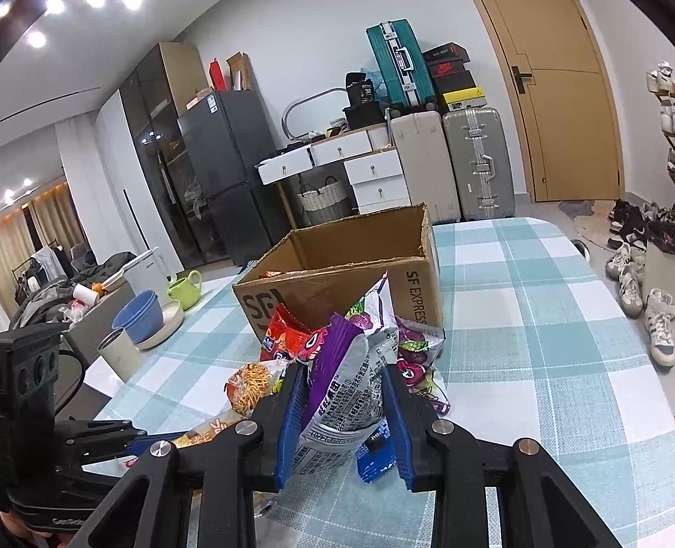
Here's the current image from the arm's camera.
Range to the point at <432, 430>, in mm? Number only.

71

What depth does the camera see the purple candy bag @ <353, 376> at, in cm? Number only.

11.0

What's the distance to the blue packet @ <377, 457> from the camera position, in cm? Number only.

19.1

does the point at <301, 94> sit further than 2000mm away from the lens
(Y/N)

Y.

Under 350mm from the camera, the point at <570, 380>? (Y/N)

Y.

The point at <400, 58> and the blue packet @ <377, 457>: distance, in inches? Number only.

88.1

